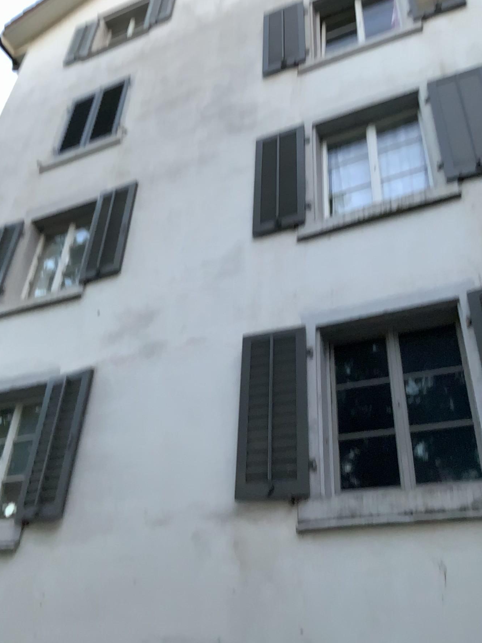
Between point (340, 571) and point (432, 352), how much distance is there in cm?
171

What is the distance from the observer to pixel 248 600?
378 cm

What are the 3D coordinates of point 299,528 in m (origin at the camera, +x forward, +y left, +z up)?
(3.84, -0.39, -1.36)

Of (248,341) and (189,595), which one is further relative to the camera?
(248,341)

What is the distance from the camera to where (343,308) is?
4697 millimetres

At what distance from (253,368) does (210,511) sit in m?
1.14

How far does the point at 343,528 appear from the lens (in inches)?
147

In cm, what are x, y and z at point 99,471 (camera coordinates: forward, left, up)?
(500, 121, -129)

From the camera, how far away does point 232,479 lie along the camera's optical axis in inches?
169

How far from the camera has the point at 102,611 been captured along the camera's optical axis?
166 inches

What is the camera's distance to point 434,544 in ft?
11.4

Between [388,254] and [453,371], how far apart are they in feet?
3.71

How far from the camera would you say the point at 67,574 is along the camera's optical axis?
450cm

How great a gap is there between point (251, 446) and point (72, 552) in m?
1.70

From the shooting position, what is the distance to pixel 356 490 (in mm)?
4005

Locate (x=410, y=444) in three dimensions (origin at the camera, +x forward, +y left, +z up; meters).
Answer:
(4.06, -1.18, -0.85)

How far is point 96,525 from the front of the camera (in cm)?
468

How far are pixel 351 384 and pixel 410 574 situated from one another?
1.49 metres

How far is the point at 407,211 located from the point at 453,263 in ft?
2.31
